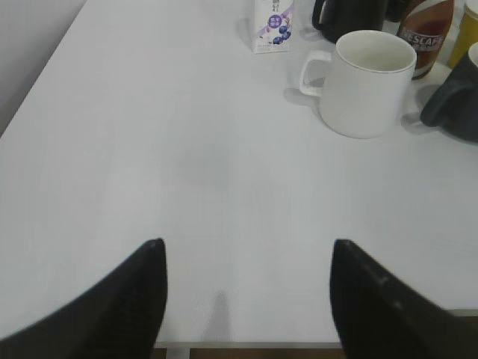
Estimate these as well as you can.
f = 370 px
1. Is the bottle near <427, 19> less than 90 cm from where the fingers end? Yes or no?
Yes
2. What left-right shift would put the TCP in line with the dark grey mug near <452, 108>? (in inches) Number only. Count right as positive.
8.9
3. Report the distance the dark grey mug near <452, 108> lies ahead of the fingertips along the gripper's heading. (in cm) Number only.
29.9
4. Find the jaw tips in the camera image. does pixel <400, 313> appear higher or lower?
Lower
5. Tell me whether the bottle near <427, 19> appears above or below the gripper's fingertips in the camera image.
Above
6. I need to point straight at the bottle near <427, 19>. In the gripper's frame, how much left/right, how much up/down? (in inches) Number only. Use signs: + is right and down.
(8.5, -3.2)
